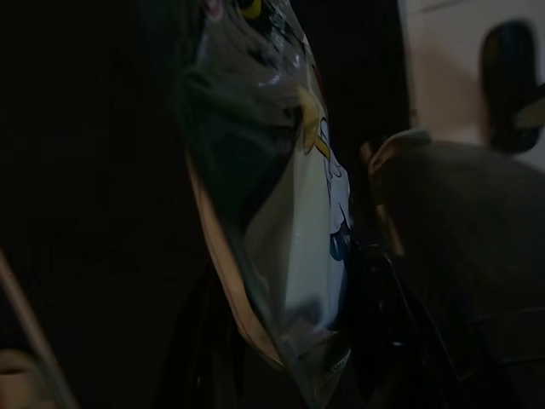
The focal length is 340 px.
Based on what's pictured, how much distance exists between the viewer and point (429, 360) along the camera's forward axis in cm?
6.4

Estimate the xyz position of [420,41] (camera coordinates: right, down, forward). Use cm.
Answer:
(22.0, -24.8, 51.2)

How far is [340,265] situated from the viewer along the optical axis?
80mm

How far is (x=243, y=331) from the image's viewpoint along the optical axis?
69mm

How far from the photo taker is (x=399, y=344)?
6.7cm

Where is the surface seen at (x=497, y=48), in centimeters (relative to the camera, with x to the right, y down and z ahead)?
(33.3, -23.3, 50.5)

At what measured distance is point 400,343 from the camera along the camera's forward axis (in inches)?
2.62

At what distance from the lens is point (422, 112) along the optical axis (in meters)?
0.539

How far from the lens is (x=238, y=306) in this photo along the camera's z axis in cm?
6.7

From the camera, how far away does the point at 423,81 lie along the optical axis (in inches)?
20.71
